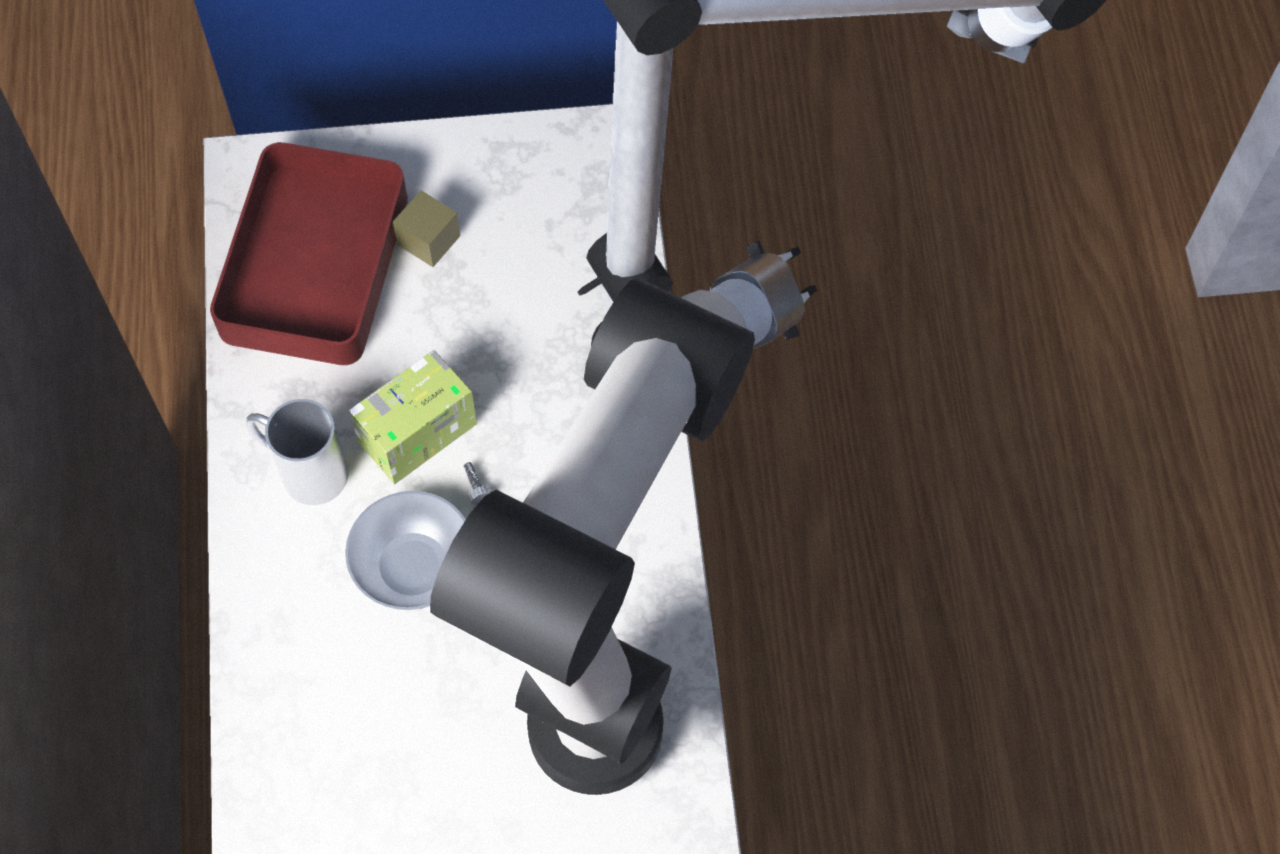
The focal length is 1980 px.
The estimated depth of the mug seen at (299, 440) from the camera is 2.09 m.
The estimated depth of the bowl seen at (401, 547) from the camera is 2.06 m.
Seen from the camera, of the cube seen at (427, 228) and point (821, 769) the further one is point (821, 769).
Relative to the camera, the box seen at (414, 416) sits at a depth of 2.04 m.
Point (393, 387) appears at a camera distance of 2.05 m.
